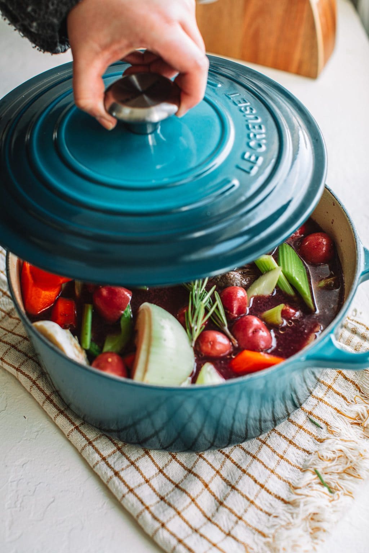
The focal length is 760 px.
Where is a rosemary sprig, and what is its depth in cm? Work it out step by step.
Location: (197, 308)
Opposite edges: (192, 346), (201, 278)
Apparent size = √((201 − 192)² + (346 − 278)²) = 69 px
Actual size ≈ 5.5 cm
Distance = focal length × actual size ÷ apparent size = 760 × 5.5 ÷ 69 = 60.6 cm
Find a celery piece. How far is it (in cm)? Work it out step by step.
Location: (296, 273)
Opposite edges: (281, 244), (314, 310)
Apparent size = √((314 − 281)² + (310 − 244)²) = 74 px
Actual size ≈ 6.3 cm
Distance = focal length × actual size ÷ apparent size = 760 × 6.3 ÷ 74 = 64.7 cm
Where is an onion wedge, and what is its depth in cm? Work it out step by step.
Location: (161, 348)
Opposite edges: (151, 304), (170, 385)
Apparent size = √((170 − 151)² + (385 − 304)²) = 83 px
Actual size ≈ 6.2 cm
Distance = focal length × actual size ÷ apparent size = 760 × 6.2 ÷ 83 = 56.8 cm
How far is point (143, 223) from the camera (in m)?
0.498
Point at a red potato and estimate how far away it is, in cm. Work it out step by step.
Location: (252, 333)
Opposite edges: (235, 321), (270, 346)
Apparent size = √((270 − 235)² + (346 − 321)²) = 43 px
Actual size ≈ 3.4 cm
Distance = focal length × actual size ÷ apparent size = 760 × 3.4 ÷ 43 = 60.1 cm
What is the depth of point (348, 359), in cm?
53.7
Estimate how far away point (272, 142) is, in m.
0.543
